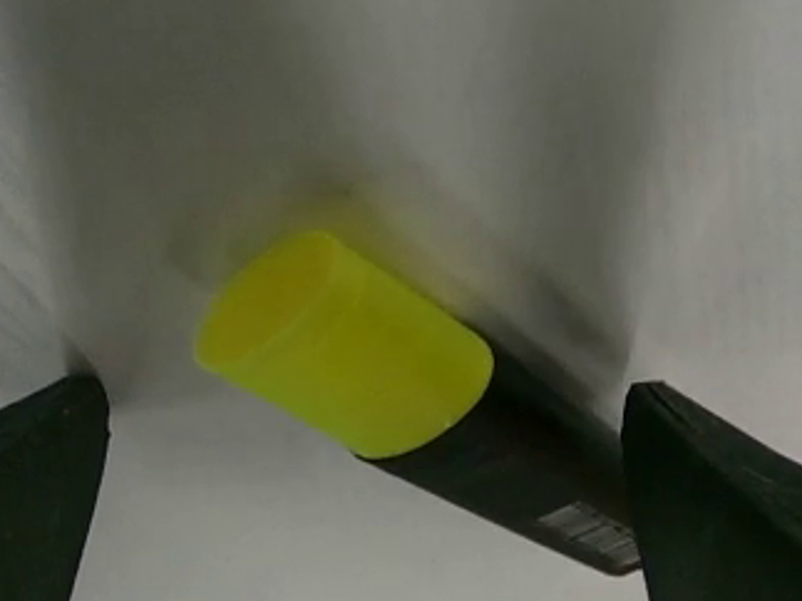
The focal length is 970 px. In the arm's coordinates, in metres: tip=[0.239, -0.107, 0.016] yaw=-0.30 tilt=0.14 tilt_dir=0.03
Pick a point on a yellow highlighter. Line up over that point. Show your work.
Yellow highlighter: pixel (319, 331)
Going straight down, the gripper lands at: (359, 394)
Gap right in the image ≈ -0.005 m
Gap up in the image ≈ 0.030 m
Image right, in the arm's axes = (cos(yaw), sin(yaw)) = (cos(-0.30), sin(-0.30)) = (0.955, -0.296)
Image up, in the arm's axes = (-sin(yaw), cos(yaw)) = (0.296, 0.955)
Move = gap right × image right + gap up × image up = -0.005 × (0.955, -0.296) + 0.030 × (0.296, 0.955) = (0.004, 0.030) m
New position = tip + move = (0.239, -0.107) + (0.004, 0.030) = (0.243, -0.077) m
Length of the move = √(0.004² + 0.030²) = 0.030 m
Already lined up (within 0.02 m)? 0.030 ≥ 0.02, so no
